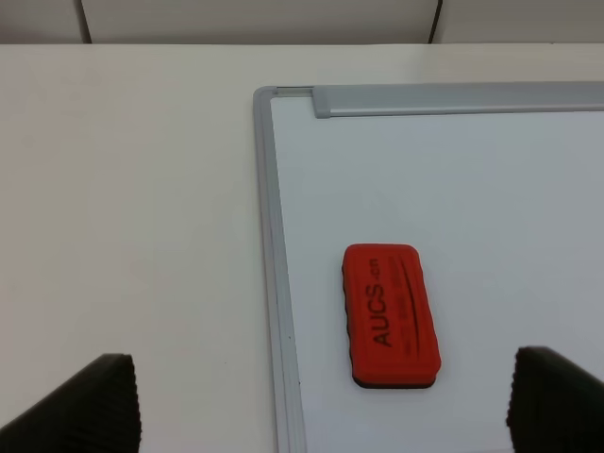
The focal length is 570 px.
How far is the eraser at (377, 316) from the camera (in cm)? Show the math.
Actual size ≈ 5.8 cm
Edges: (347, 320), (429, 312)
Size in the image = sqrt((429 - 347)^2 + (320 - 312)^2) = 82 px
Depth = focal length * actual size / size in the image = 570 * 5.8 / 82 = 40.3 cm
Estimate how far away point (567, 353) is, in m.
0.416
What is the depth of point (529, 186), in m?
0.522
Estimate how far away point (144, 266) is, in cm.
44.4
